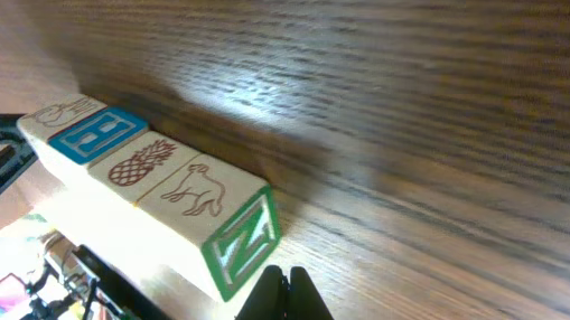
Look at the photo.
i need the depth for point (250, 201)
Report lengths in cm. Answer in JSON. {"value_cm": 10.6}
I want the one farther from the camera, point (380, 118) or point (158, 24). Answer in JSON. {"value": "point (158, 24)"}
Estimate depth: point (102, 312). Report lengths in cm. Answer in JSON. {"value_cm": 51.3}
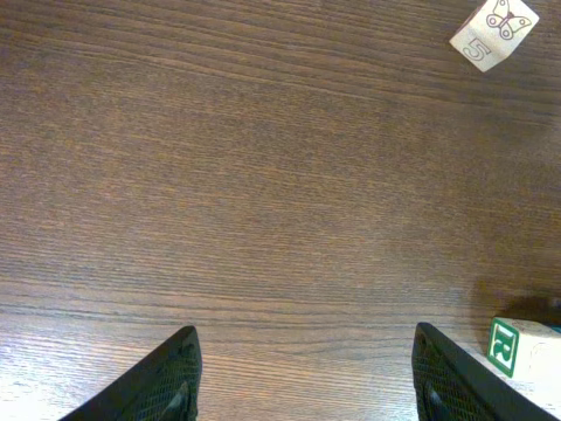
i need the depth for point (139, 276)
Report lengths in cm. Answer in JSON. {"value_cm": 24.5}
Estimate depth: point (357, 363). Report lengths in cm. Answer in JSON. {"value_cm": 24.5}
